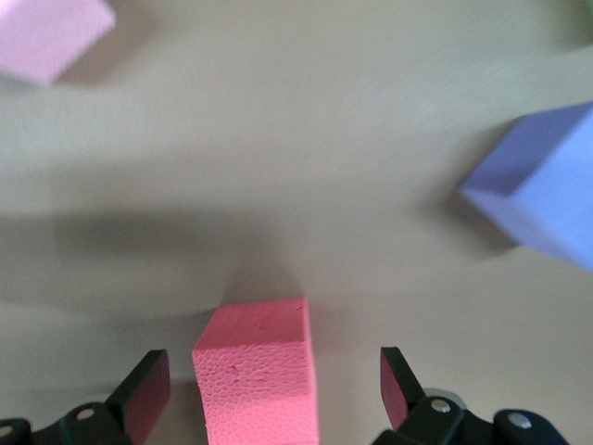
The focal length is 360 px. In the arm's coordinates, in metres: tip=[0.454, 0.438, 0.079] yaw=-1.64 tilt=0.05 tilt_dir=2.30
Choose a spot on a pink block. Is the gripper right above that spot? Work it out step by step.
Pink block: pixel (254, 365)
Where the gripper would land: (281, 320)
Gap right in the picture ≈ -0.013 m
Gap up in the picture ≈ -0.018 m
Picture right, in the arm's axes = (cos(yaw), sin(yaw)) = (cos(-1.64), sin(-1.64)) = (-0.069, -0.998)
Picture up, in the arm's axes = (-sin(yaw), cos(yaw)) = (0.998, -0.069)
Move = gap right × picture right + gap up × picture up = -0.013 × (-0.069, -0.998) + (-0.018) × (0.998, -0.069) = (-0.017, 0.014) m
Target = tip + move = (0.454, 0.438) + (-0.017, 0.014) = (0.437, 0.452) m
Length of the move = √((-0.017)² + 0.014²) = 0.022 m
Lined up (within 0.02 m)? 0.022 ≥ 0.02, so no
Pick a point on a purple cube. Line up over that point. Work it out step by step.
Purple cube: pixel (532, 185)
Where the gripper would land: (281, 320)
Gap right in the picture ≈ 0.123 m
Gap up in the picture ≈ 0.075 m
Picture right, in the arm's axes = (cos(yaw), sin(yaw)) = (cos(-1.64), sin(-1.64)) = (-0.069, -0.998)
Picture up, in the arm's axes = (-sin(yaw), cos(yaw)) = (0.998, -0.069)
Move = gap right × picture right + gap up × picture up = 0.123 × (-0.069, -0.998) + 0.075 × (0.998, -0.069) = (0.066, -0.128) m
Target = tip + move = (0.454, 0.438) + (0.066, -0.128) = (0.520, 0.310) m
Length of the move = √(0.066² + (-0.128)²) = 0.144 m
Lined up before the move (within 0.02 m)? 0.144 ≥ 0.02, so no
